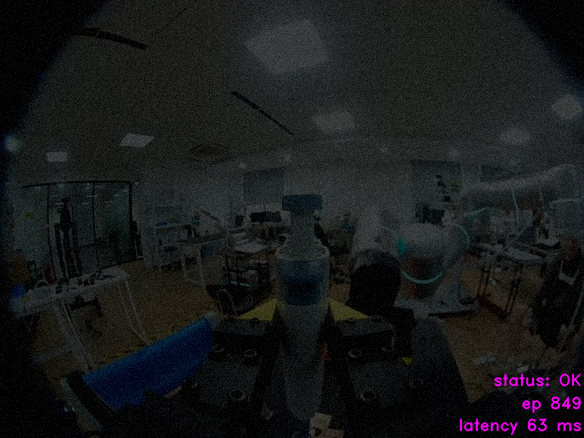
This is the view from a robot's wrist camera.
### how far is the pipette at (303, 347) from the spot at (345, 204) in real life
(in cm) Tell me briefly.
~524 centimeters

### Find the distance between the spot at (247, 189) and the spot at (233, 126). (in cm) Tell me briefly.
That's roughly 345 centimeters.

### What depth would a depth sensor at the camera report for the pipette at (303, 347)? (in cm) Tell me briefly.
It's 9 centimeters away.

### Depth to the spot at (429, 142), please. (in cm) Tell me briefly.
Estimated at 305 centimeters.

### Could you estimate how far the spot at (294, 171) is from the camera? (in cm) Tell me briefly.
556 centimeters, roughly.

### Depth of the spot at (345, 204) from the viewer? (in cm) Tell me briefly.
It's roughly 514 centimeters from the lens.

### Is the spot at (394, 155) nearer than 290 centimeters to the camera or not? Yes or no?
No.

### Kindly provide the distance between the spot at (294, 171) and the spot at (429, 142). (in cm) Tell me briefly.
approx 378 centimeters

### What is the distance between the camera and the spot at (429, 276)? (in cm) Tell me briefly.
33 centimeters or so.

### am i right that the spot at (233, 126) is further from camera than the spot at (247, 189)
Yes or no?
No.

